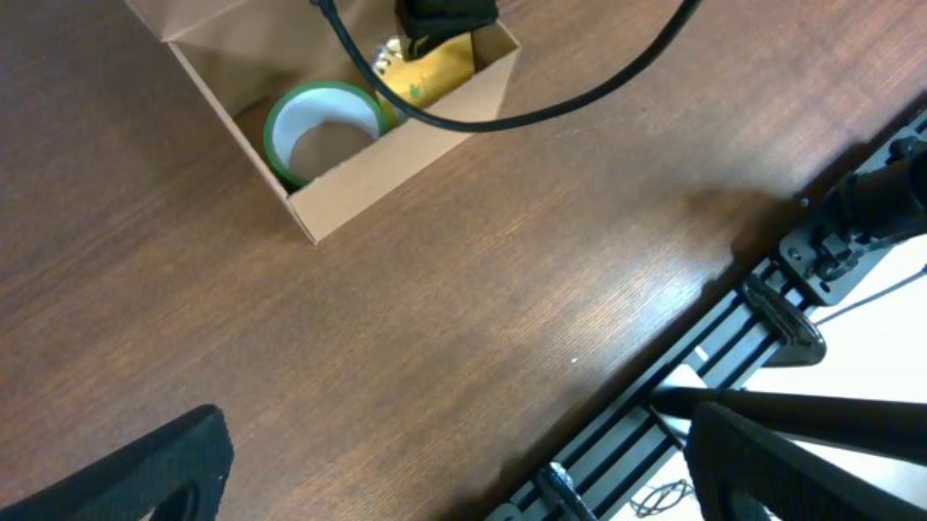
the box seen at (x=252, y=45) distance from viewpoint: 34.7 centimeters
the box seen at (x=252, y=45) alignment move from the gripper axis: left by 15.7 centimeters, then up by 6.4 centimeters
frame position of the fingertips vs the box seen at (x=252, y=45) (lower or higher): lower
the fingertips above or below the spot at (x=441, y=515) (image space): above
